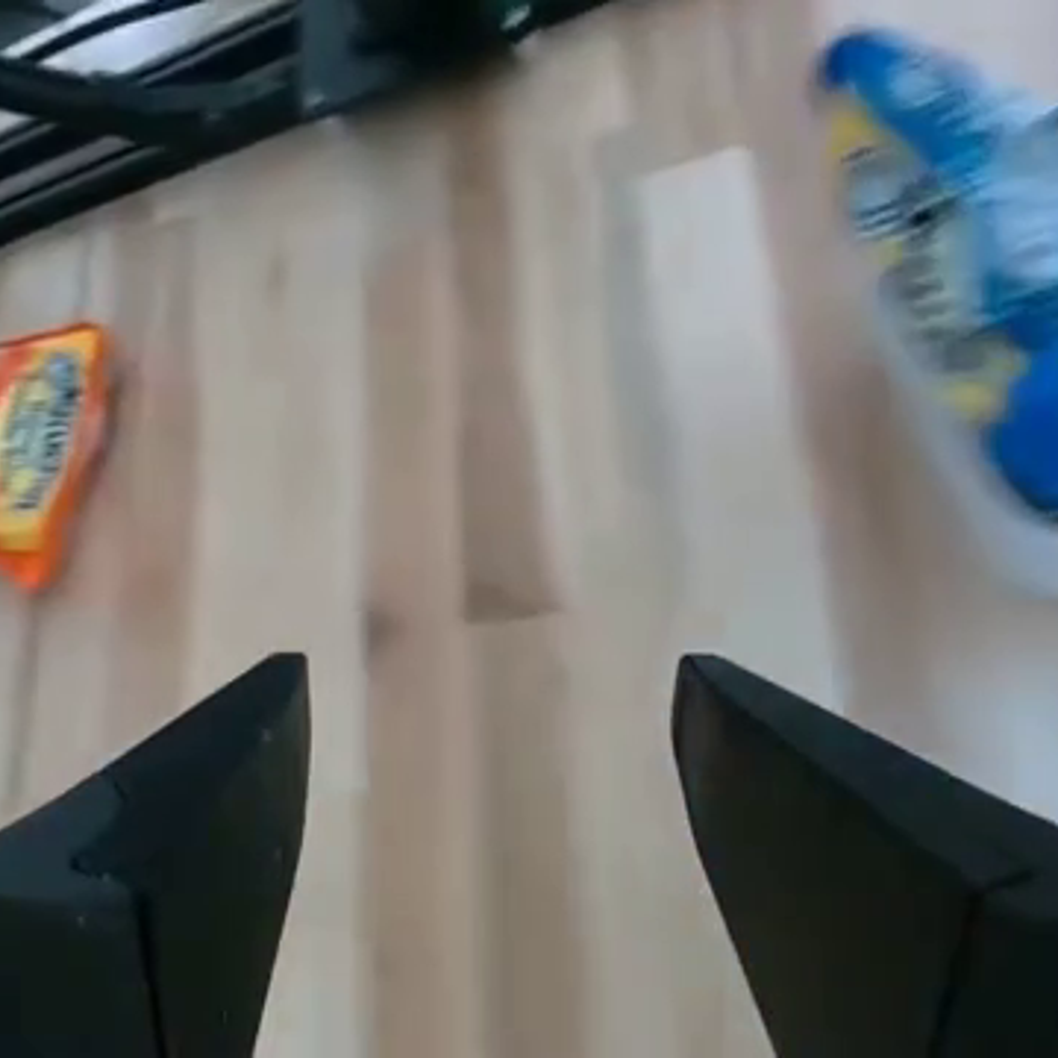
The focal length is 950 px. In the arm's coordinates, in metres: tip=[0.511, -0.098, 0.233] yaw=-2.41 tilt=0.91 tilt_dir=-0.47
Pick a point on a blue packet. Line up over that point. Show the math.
Blue packet: at (1038, 289)
Going straight down, the gripper lands at: (747, 892)
Gap right in the image ≈ 0.093 m
Gap up in the image ≈ 0.109 m
Image right, in the arm's axes = (cos(yaw), sin(yaw)) = (cos(-2.41), sin(-2.41)) = (-0.744, -0.668)
Image up, in the arm's axes = (-sin(yaw), cos(yaw)) = (0.668, -0.744)
Move = gap right * image right + gap up * image up = 0.093 * (-0.744, -0.668) + 0.109 * (0.668, -0.744) = (0.004, -0.143) m
New position = tip + move = (0.511, -0.098) + (0.004, -0.143) = (0.515, -0.241) m
Length of the move = sqrt(0.004^2 + (-0.143)^2) = 0.143 m
Lined up before moving (within 0.02 m)? 0.143 >= 0.02, so no
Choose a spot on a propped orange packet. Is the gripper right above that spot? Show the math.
Propped orange packet: at (16, 436)
Going straight down, the gripper lands at: (747, 892)
Gap right in the image ≈ -0.311 m
Gap up in the image ≈ 0.222 m
Image right, in the arm's axes = (cos(yaw), sin(yaw)) = (cos(-2.41), sin(-2.41)) = (-0.744, -0.668)
Image up, in the arm's axes = (-sin(yaw), cos(yaw)) = (0.668, -0.744)
Move = gap right * image right + gap up * image up = -0.311 * (-0.744, -0.668) + 0.222 * (0.668, -0.744) = (0.380, 0.043) m
New position = tip + move = (0.511, -0.098) + (0.380, 0.043) = (0.891, -0.055) m
Length of the move = sqrt(0.380^2 + 0.043^2) = 0.382 m
Lined up (within 0.02 m)? 0.382 >= 0.02, so no
